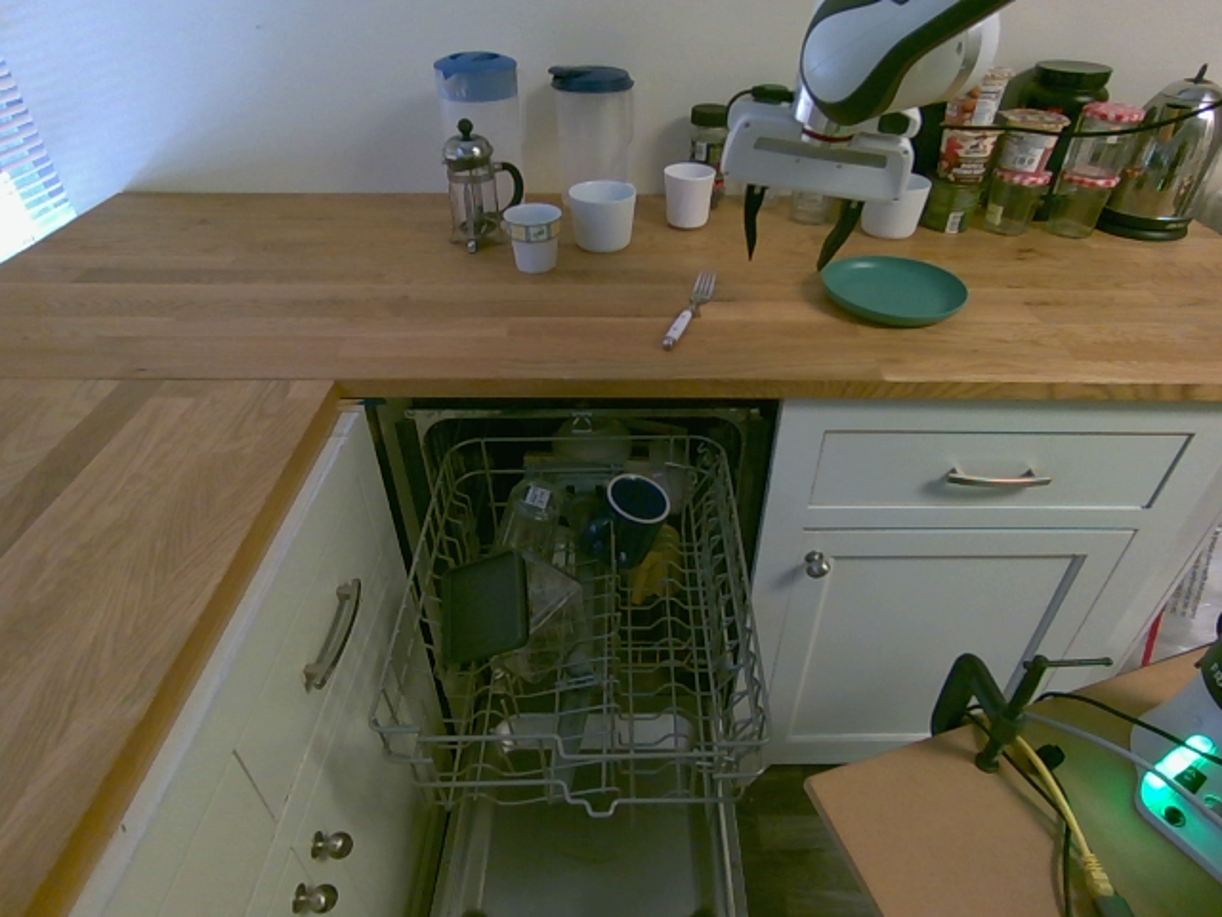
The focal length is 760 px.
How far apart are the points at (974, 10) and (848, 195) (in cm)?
30.5
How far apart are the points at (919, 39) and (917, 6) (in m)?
0.021
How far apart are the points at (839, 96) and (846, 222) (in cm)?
25.4
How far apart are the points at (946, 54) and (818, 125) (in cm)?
15.4
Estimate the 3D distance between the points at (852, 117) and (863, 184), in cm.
19.9
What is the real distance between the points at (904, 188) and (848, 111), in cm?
22.0
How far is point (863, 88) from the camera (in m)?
0.601
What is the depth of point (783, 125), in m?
0.781
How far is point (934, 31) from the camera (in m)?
0.547
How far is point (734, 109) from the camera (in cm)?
79.1
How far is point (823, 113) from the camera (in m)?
0.645
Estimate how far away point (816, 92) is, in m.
0.630
